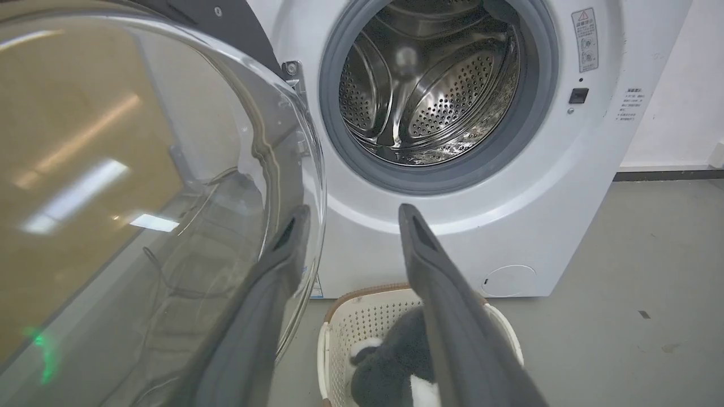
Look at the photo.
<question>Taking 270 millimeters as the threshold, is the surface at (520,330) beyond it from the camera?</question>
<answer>yes</answer>
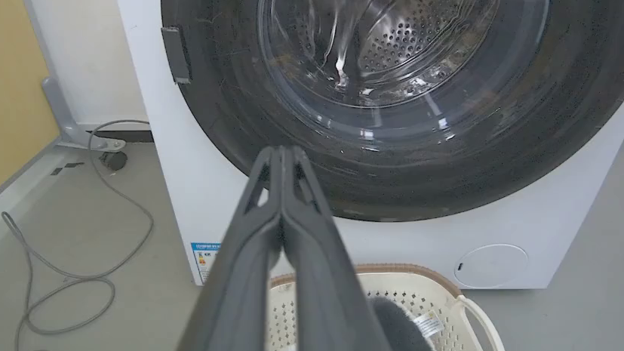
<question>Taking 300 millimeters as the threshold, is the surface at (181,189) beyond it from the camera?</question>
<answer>yes</answer>
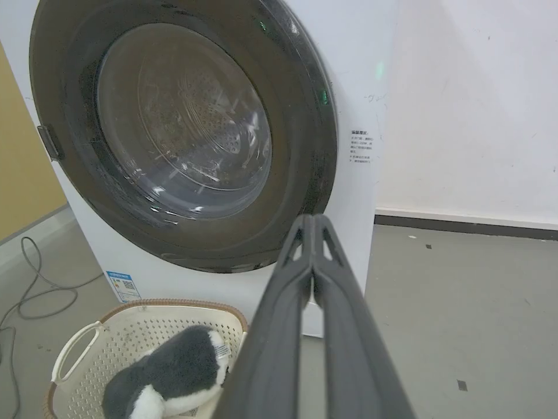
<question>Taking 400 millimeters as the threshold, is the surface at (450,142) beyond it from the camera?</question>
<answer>yes</answer>
